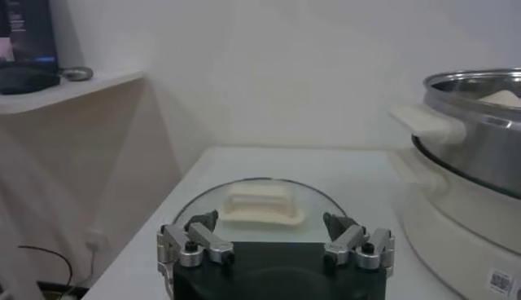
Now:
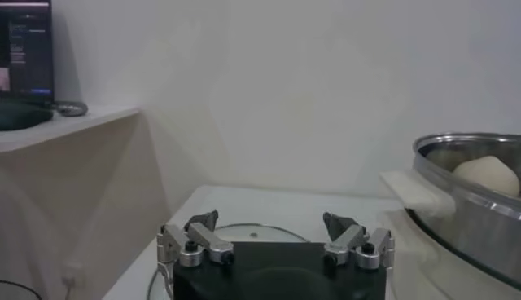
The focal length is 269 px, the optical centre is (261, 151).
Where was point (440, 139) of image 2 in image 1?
[451, 78]
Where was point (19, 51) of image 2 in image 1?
[18, 19]
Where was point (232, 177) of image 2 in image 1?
[240, 137]
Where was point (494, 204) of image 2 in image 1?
[510, 122]
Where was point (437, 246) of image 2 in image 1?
[447, 175]
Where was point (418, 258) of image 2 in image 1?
[427, 188]
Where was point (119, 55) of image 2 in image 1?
[118, 17]
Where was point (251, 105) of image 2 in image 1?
[255, 62]
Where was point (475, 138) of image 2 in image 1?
[489, 75]
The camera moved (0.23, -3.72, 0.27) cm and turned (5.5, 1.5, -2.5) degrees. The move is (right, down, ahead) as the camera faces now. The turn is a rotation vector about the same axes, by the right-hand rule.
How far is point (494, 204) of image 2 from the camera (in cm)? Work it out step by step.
In image 1: (510, 122)
Lens distortion: small
With the camera's turn undone = (510, 122) rotated by (-5.5, -1.5, 2.5) degrees = (497, 159)
Shift in y = 159 - 204 = -45 px
Pixels from centre = 159 - 151 = 8 px
Depth = (focal length × move down - pixels from centre × move ahead) / shift = (269 × (-3.72) - 8 × 0.27) / (-45) = (-1000.68 - 2.16) / (-45) = -1002.84 / (-45) = 22.3 cm
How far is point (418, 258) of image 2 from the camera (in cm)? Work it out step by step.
In image 1: (427, 188)
Lens distortion: small
With the camera's turn undone = (427, 188) rotated by (-5.5, -1.5, 2.5) degrees = (418, 221)
Shift in y = 221 - 258 = -37 px
Pixels from centre = 221 - 151 = 70 px
Depth = (focal length × move down - pixels from centre × move ahead) / shift = (269 × (-3.72) - 70 × 0.27) / (-37) = (-1000.68 - 18.9) / (-37) = -1019.58 / (-37) = 27.6 cm
